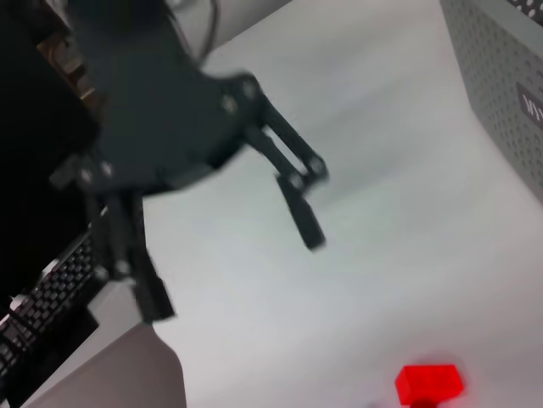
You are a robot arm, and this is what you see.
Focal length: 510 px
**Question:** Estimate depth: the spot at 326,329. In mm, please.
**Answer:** Roughly 362 mm.

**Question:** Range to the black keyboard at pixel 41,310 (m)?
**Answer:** Roughly 0.831 m.

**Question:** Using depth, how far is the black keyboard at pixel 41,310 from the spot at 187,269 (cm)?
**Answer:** Roughly 48.2 cm.

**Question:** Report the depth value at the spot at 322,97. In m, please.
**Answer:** Roughly 0.524 m.

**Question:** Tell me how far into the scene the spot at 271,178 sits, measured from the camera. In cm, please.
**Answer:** Roughly 48.5 cm.

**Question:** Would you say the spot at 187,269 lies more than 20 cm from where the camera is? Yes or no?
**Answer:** Yes.

